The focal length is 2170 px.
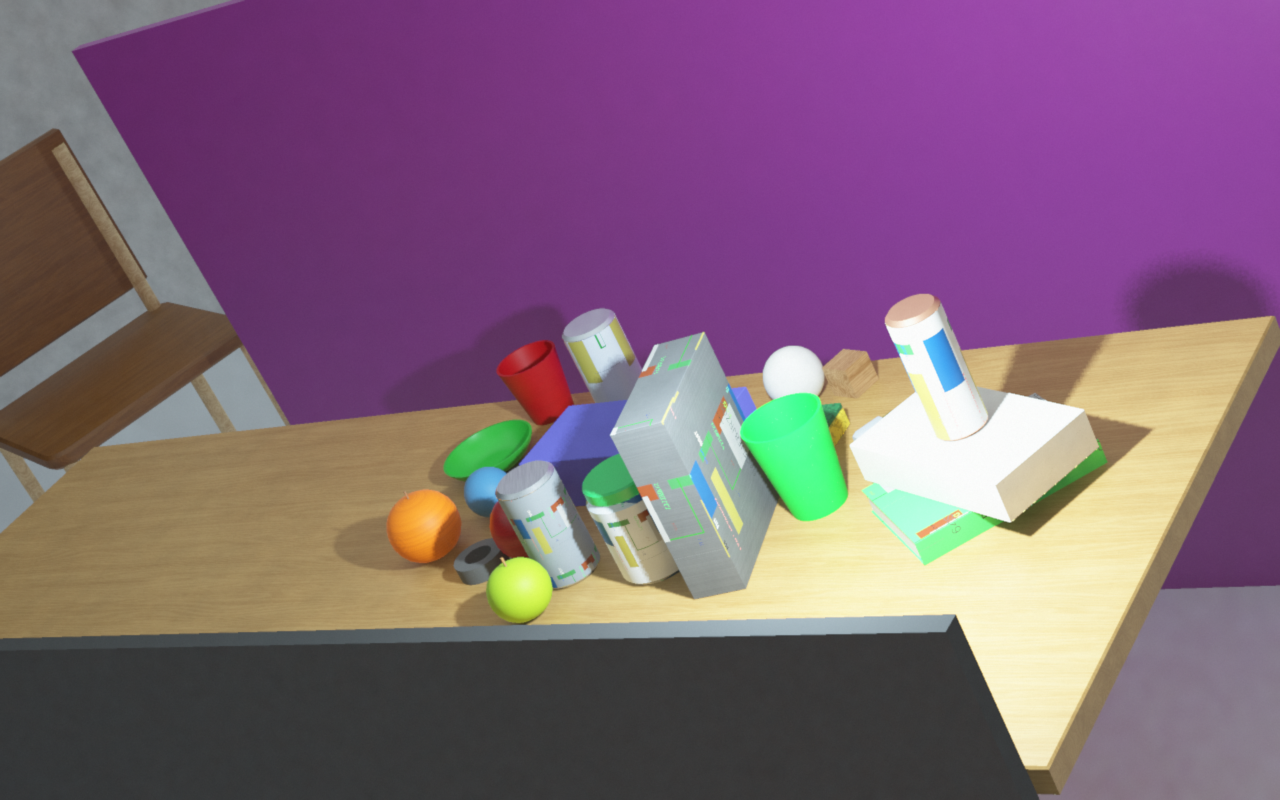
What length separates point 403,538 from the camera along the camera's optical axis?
2370 millimetres

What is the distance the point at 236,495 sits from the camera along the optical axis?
281.5 centimetres

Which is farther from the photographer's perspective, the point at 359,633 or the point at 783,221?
the point at 783,221

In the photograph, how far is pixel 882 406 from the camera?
227.0 centimetres

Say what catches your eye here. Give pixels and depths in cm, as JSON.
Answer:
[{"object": "box", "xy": [696, 466], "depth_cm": 203.7}, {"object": "can", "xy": [548, 523], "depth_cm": 219.0}]

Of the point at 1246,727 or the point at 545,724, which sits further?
the point at 1246,727

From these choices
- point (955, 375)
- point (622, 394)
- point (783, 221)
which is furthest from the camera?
point (783, 221)

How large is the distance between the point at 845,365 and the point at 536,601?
16.58 inches

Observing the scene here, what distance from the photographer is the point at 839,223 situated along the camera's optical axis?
2.73 metres

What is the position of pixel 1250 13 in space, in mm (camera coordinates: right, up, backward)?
(647, 410, -2299)

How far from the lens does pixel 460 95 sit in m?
2.92

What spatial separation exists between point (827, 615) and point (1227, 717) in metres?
0.81

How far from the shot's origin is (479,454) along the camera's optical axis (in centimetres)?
258.1

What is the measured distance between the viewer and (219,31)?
3.07 m

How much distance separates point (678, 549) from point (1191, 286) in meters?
0.81

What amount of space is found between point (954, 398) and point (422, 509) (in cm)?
66.7

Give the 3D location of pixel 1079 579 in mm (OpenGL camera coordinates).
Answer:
(376, -154, -1855)

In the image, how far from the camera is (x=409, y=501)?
93.81 inches
